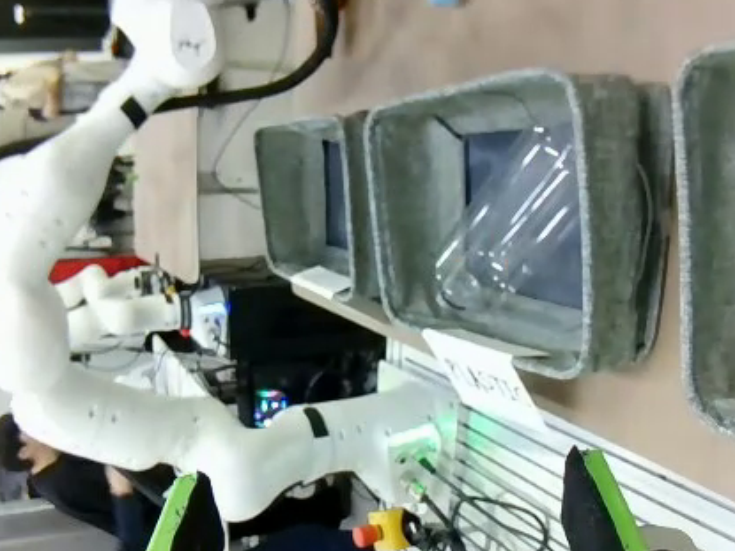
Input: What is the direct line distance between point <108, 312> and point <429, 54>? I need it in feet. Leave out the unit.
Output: 5.0
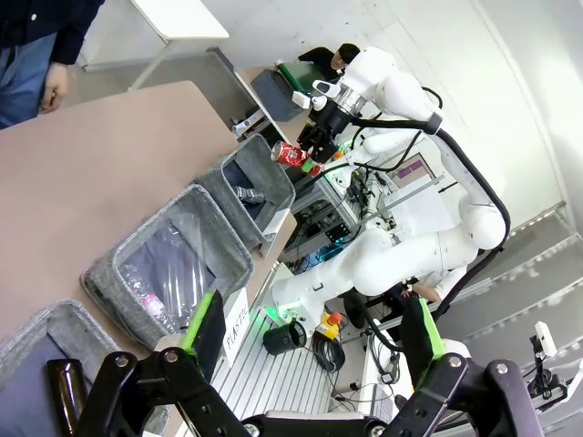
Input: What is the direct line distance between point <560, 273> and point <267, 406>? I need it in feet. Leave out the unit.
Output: 9.8
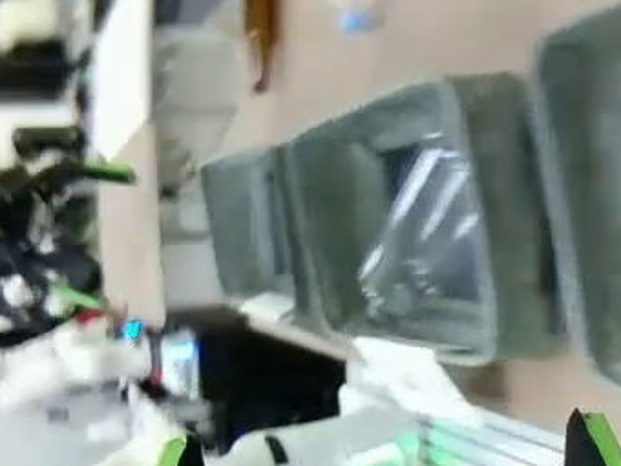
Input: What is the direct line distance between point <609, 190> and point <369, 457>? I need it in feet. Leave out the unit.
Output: 2.2
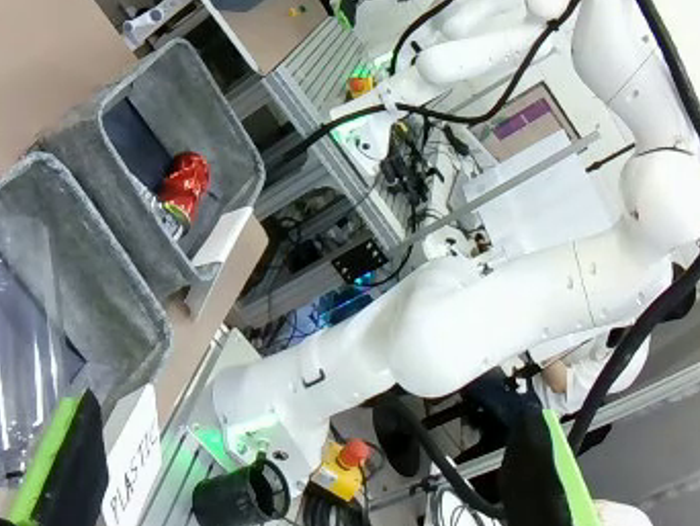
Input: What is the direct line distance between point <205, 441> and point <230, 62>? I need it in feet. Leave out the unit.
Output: 4.7
